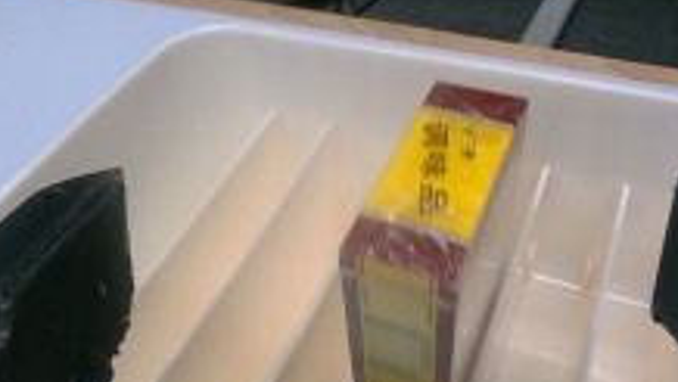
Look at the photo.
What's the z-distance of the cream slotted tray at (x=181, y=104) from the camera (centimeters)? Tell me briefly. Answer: 25.8 cm, roughly.
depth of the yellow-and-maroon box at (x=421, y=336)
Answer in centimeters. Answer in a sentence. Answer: It's roughly 13.5 cm from the lens.
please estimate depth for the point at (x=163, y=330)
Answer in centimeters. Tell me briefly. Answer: Depth: 20.9 cm.
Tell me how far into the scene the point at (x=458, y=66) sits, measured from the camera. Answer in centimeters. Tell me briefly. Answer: 22.8 cm from the camera.
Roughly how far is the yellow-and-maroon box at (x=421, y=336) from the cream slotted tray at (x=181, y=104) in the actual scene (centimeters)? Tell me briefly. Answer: Somewhere around 15.8 cm.
